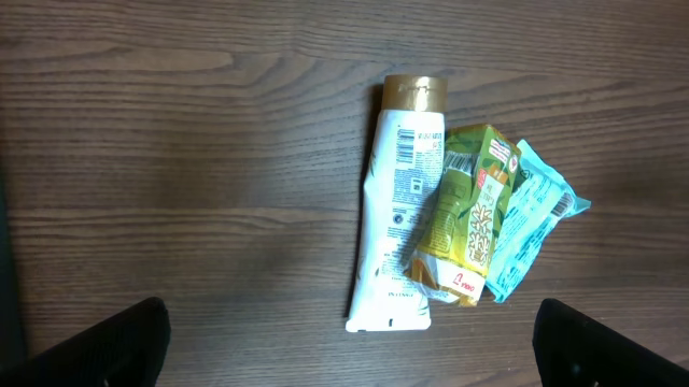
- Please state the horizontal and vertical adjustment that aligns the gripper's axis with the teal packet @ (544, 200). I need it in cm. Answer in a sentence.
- Move 16.7 centimetres right and 6.1 centimetres down.
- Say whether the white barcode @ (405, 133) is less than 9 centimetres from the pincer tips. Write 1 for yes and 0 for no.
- 0
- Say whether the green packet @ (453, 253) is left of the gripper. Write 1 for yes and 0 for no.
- 0
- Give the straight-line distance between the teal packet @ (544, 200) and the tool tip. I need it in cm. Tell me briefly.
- 26.1 centimetres.
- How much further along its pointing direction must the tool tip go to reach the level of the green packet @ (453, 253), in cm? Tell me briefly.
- Around 13.0 centimetres forward.
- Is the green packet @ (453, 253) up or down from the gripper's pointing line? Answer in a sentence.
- You'd move down.
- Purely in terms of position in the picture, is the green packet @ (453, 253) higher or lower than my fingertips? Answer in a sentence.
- In the picture, the green packet @ (453, 253) appears higher than the fingertips.
